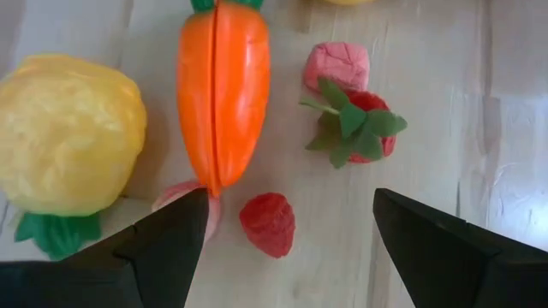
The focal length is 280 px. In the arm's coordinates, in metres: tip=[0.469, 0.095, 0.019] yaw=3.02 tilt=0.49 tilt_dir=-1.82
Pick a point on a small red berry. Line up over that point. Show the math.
Small red berry: pixel (267, 224)
Going straight down, the gripper lands at: (291, 199)
Gap right in the picture ≈ -0.012 m
Gap up in the picture ≈ -0.011 m
Picture right, in the arm's axes = (cos(yaw), sin(yaw)) = (cos(3.02), sin(3.02)) = (-0.993, 0.121)
Picture up, in the arm's axes = (-sin(yaw), cos(yaw)) = (-0.121, -0.993)
Move = gap right × picture right + gap up × picture up = -0.012 × (-0.993, 0.121) + (-0.011) × (-0.121, -0.993) = (0.013, 0.009) m
New position = tip + move = (0.469, 0.095) + (0.013, 0.009) = (0.482, 0.104) m
Distance to move = √(0.013² + 0.009²) = 0.016 m
Lined up to begin with (within 0.02 m)? 0.016 < 0.02, so yes
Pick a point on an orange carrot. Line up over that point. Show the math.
Orange carrot: pixel (221, 95)
Going straight down, the gripper lands at: (291, 199)
Gap right in the picture ≈ -0.030 m
Gap up in the picture ≈ 0.036 m
Picture right, in the arm's axes = (cos(yaw), sin(yaw)) = (cos(3.02), sin(3.02)) = (-0.993, 0.121)
Picture up, in the arm's axes = (-sin(yaw), cos(yaw)) = (-0.121, -0.993)
Move = gap right × picture right + gap up × picture up = -0.030 × (-0.993, 0.121) + 0.036 × (-0.121, -0.993) = (0.025, -0.039) m
New position = tip + move = (0.469, 0.095) + (0.025, -0.039) = (0.494, 0.056) m
Distance to move = √(0.025² + (-0.039)²) = 0.046 m
Lined up to begin with (within 0.02 m)? 0.046 ≥ 0.02, so no
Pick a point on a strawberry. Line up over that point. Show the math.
Strawberry: pixel (355, 128)
Going straight down, the gripper lands at: (291, 199)
Gap right in the picture ≈ 0.022 m
Gap up in the picture ≈ 0.028 m
Picture right, in the arm's axes = (cos(yaw), sin(yaw)) = (cos(3.02), sin(3.02)) = (-0.993, 0.121)
Picture up, in the arm's axes = (-sin(yaw), cos(yaw)) = (-0.121, -0.993)
Move = gap right × picture right + gap up × picture up = 0.022 × (-0.993, 0.121) + 0.028 × (-0.121, -0.993) = (-0.025, -0.025) m
New position = tip + move = (0.469, 0.095) + (-0.025, -0.025) = (0.444, 0.070) m
Distance to move = √((-0.025)² + (-0.025)²) = 0.035 m
Lined up to begin with (within 0.02 m)? 0.035 ≥ 0.02, so no
